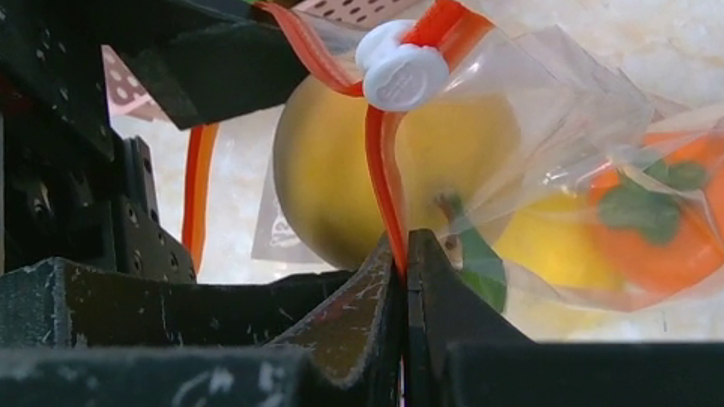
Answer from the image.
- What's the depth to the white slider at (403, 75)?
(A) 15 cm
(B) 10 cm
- B
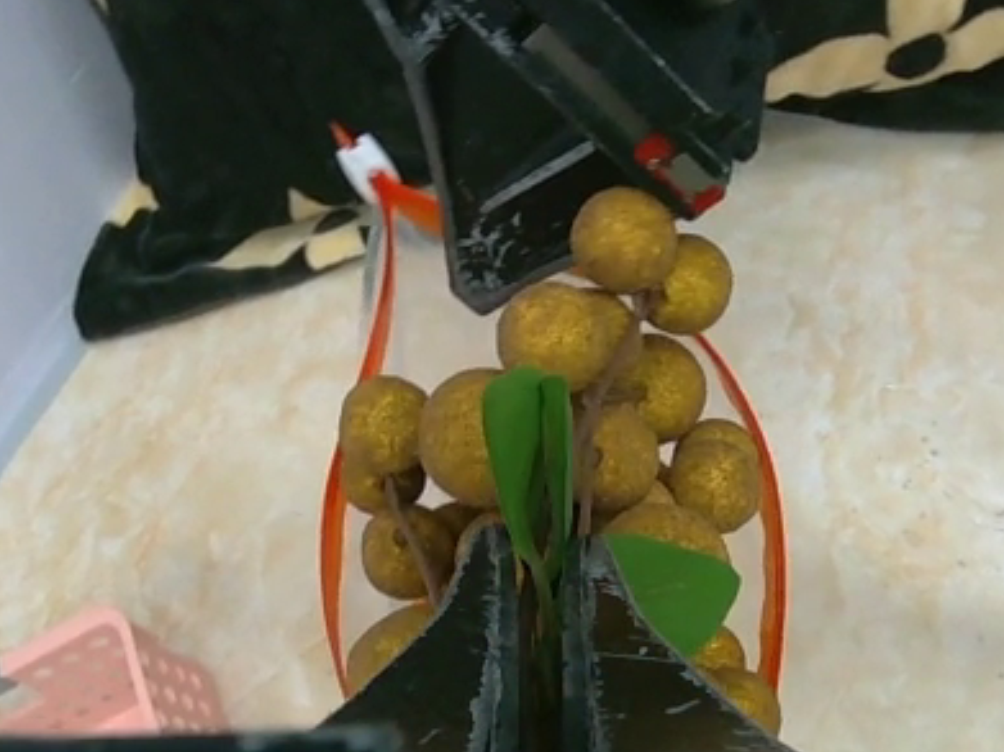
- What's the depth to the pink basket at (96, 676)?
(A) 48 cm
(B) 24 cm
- A
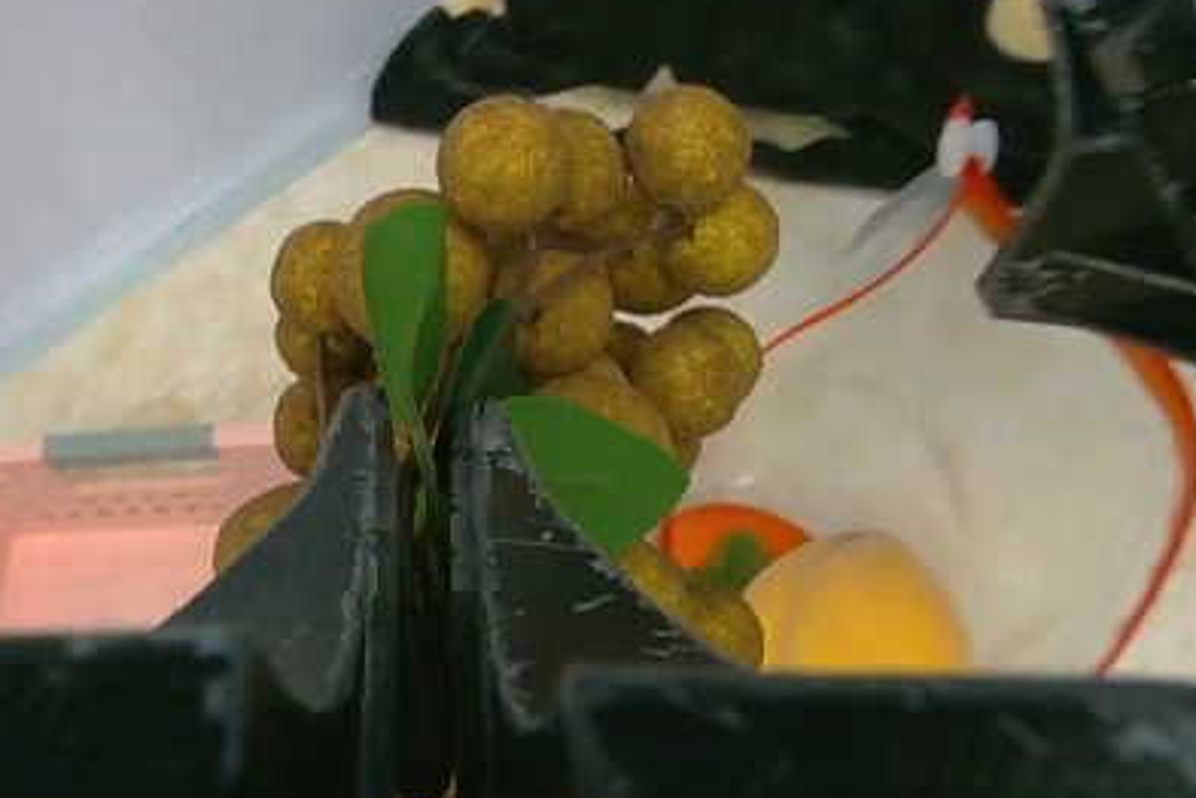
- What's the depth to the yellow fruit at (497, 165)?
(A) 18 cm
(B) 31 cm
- A
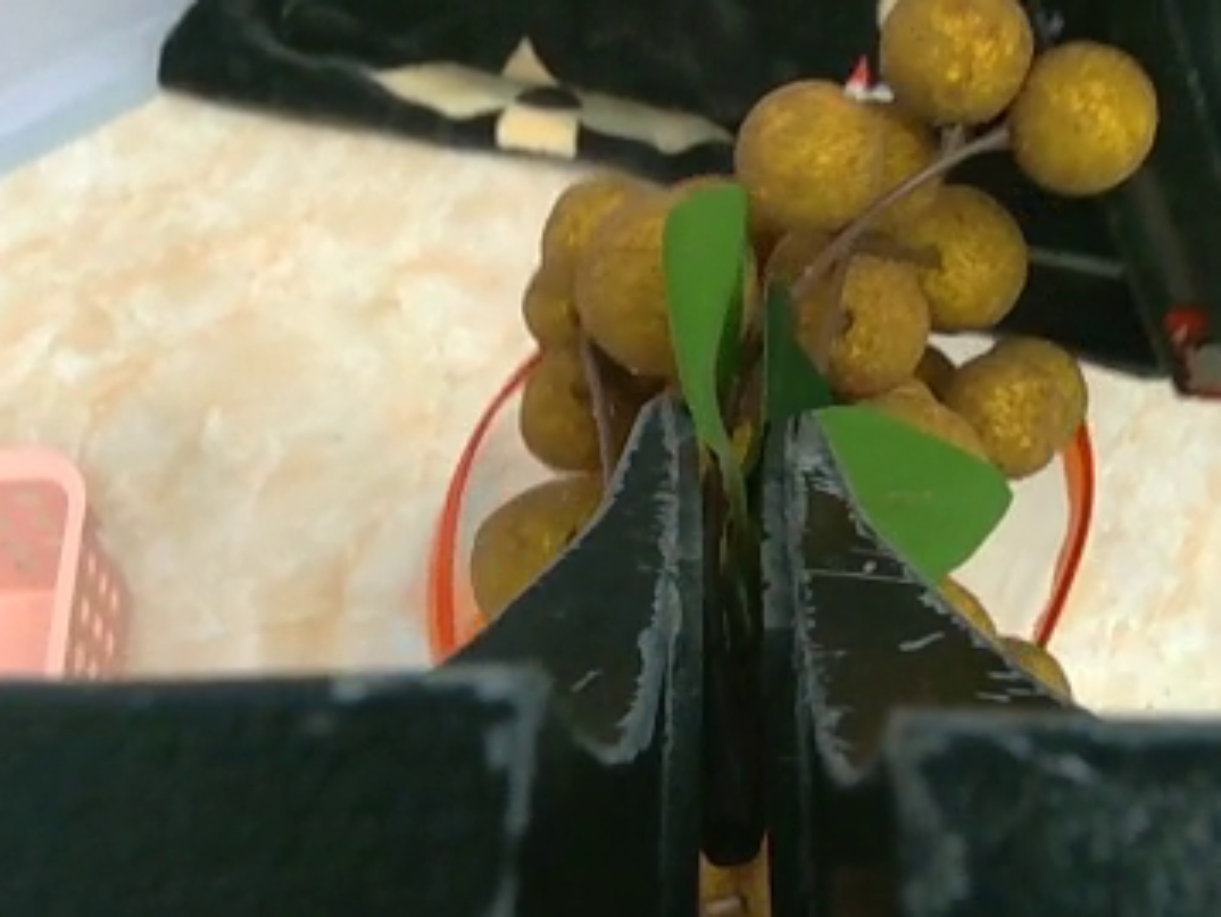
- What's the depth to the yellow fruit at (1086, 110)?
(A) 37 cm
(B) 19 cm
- B
